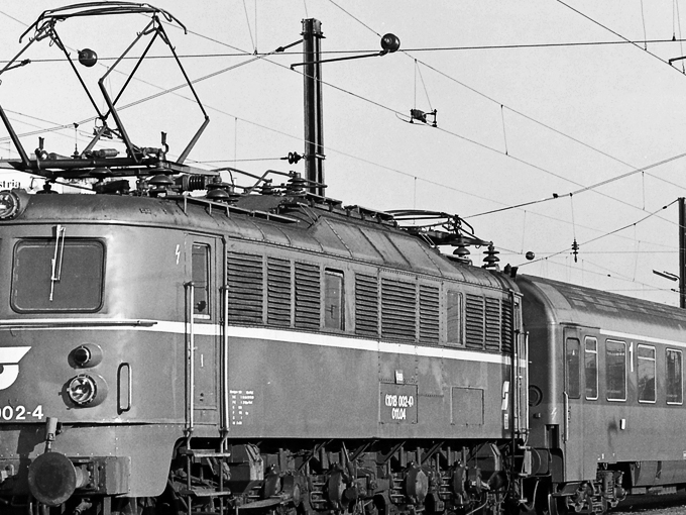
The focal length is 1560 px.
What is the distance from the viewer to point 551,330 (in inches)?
943

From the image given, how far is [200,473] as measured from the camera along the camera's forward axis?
16493 mm

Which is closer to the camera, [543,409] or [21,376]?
[21,376]

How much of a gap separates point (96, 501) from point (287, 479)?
285 cm

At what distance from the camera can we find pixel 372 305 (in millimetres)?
19023

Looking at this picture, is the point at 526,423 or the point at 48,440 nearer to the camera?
the point at 48,440

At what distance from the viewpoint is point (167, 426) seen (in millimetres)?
15728

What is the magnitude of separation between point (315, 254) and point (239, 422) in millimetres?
2335

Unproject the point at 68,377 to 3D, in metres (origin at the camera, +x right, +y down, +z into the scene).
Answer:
(-2.65, 1.16, 15.39)

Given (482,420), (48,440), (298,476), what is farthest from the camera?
(482,420)

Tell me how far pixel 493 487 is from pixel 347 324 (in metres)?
5.44

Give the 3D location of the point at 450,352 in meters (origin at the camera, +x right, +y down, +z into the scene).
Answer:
(1.44, 1.28, 20.96)

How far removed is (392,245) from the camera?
2017 cm

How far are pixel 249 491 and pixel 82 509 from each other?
2.26m

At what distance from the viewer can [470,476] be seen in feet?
71.8

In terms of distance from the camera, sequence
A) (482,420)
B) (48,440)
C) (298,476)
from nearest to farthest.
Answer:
(48,440), (298,476), (482,420)

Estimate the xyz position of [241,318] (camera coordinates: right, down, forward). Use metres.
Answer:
(-1.07, 0.65, 16.74)

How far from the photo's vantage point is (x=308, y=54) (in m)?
25.2

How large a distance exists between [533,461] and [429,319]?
4416 millimetres

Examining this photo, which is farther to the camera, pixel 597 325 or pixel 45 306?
pixel 597 325

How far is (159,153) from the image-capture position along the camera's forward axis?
16.9m

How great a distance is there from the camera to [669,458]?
2810 centimetres

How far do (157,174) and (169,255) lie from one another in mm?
1197
